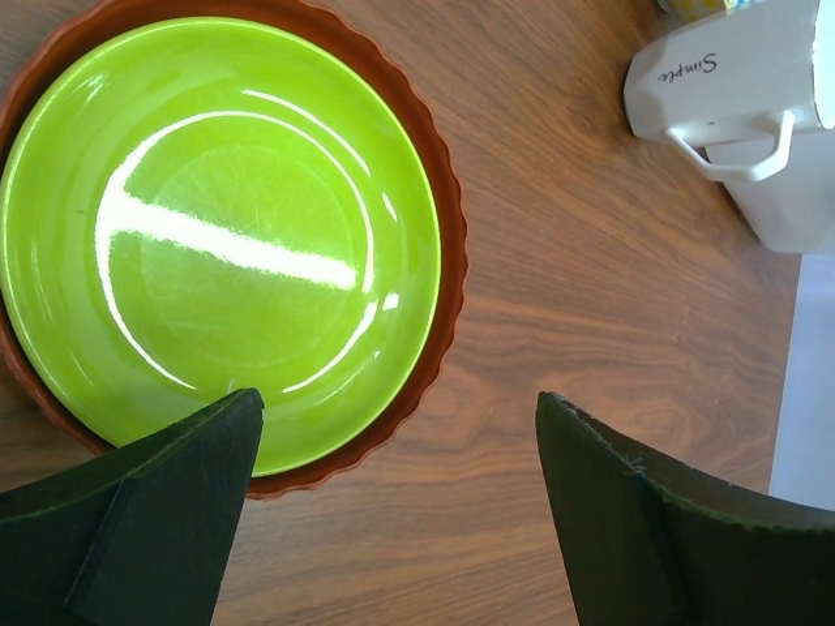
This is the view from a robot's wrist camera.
**Which half of the photo could be discarded by mistake without losing the part of the lime green plate near (222, 222), left or right?
Options: right | left**
right

**If I nudge the white mug near (743, 103) horizontally to decrease its separation from the gripper, does it move left or right?
Options: left | right**
left

**If the camera pans right, does the lime green plate near (222, 222) leave the frame earlier or later than whatever is at the centre right now?
Options: later | earlier**
earlier

